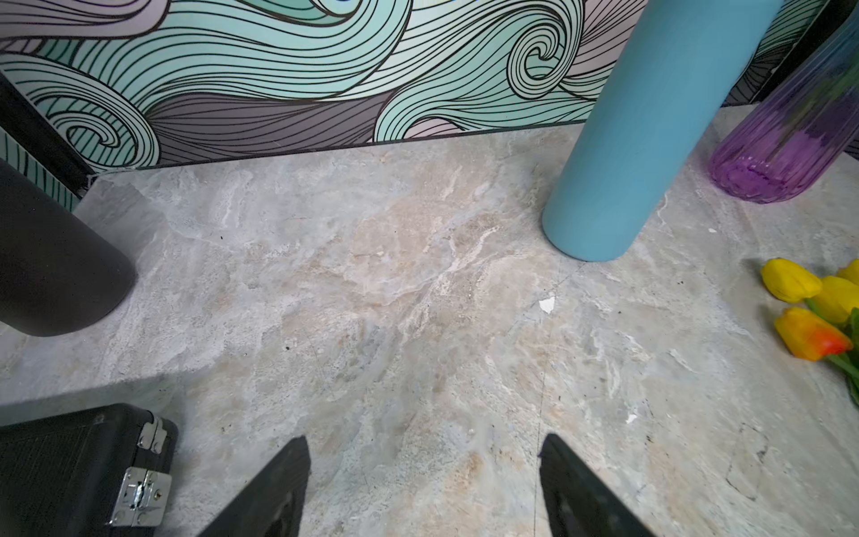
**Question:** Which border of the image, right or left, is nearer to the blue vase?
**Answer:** right

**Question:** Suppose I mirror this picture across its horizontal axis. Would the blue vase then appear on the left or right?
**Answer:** right

